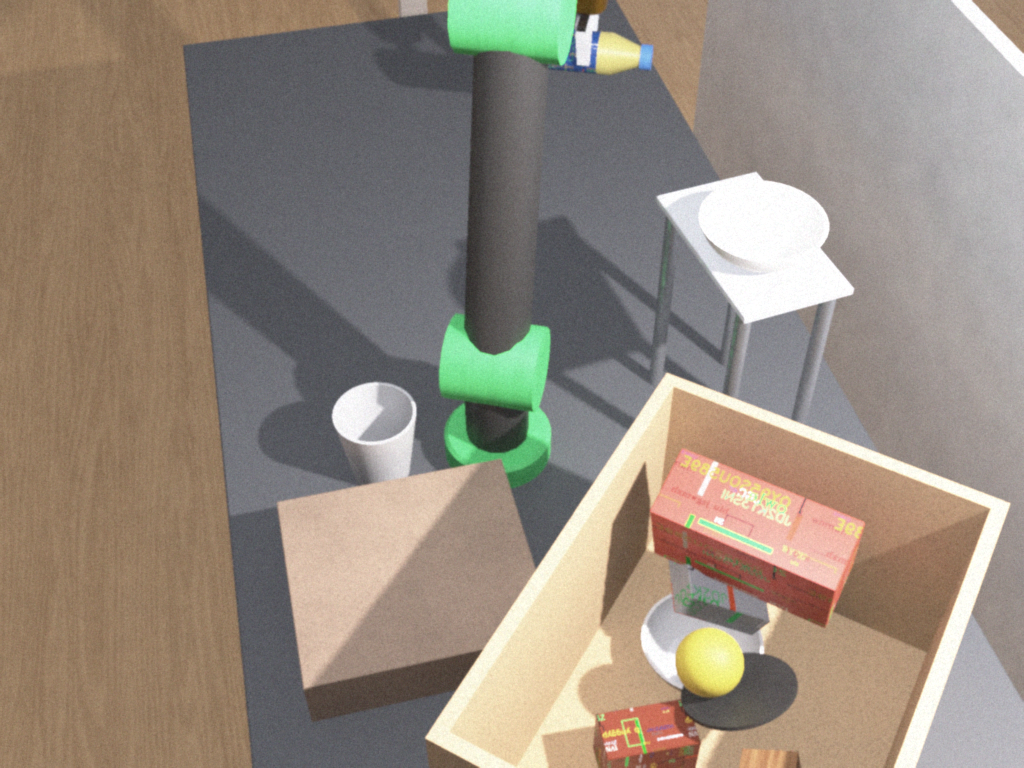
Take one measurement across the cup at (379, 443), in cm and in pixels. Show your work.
Physical size ≈ 10.2 cm
Opposite edges: (368, 383), (387, 480)
Apparent size = √((387 - 368)² + (480 - 383)²) = 99 px
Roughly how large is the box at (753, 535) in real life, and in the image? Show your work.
Physical size ≈ 16.4 cm
Opposite edges: (658, 495), (847, 576)
Apparent size = √((847 - 658)² + (576 - 495)²) = 206 px
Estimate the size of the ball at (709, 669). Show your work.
Physical size ≈ 5.5 cm
Opposite edges: (709, 628), (709, 697)
Apparent size = 697 - 628 = 69 px
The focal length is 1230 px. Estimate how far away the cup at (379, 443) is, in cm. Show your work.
Distance = focal length · physical size / apparent size = 1230 · 10.2 / 99 = 126.7 cm
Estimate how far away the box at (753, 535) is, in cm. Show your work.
Distance = focal length · physical size / apparent size = 1230 · 16.4 / 206 = 97.9 cm
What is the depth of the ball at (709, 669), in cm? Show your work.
Distance = focal length · physical size / apparent size = 1230 · 5.5 / 69 = 98.0 cm
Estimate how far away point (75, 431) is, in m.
2.360
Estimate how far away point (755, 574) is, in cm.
102.2
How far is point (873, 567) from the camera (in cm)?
109.7
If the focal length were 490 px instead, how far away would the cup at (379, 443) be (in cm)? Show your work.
Distance = focal length · physical size / apparent size = 490 · 10.2 / 99 = 50.5 cm
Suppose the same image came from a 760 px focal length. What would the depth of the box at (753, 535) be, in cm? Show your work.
Distance = focal length · physical size / apparent size = 760 · 16.4 / 206 = 60.5 cm
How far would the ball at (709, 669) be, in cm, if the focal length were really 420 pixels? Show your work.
Distance = focal length · physical size / apparent size = 420 · 5.5 / 69 = 33.5 cm
